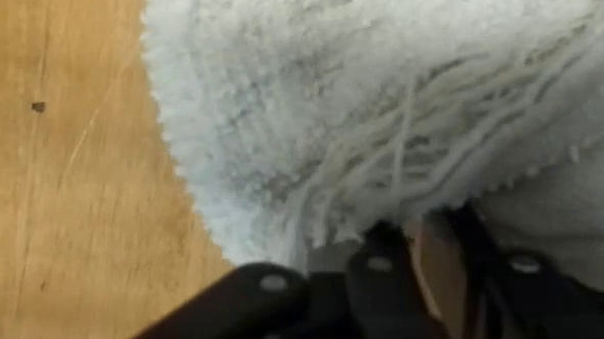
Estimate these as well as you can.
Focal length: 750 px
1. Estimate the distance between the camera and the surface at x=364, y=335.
Roughly 10.2 cm.
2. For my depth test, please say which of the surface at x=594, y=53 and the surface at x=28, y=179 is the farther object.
The surface at x=28, y=179.
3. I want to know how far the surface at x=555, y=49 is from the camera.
Roughly 13.6 cm.
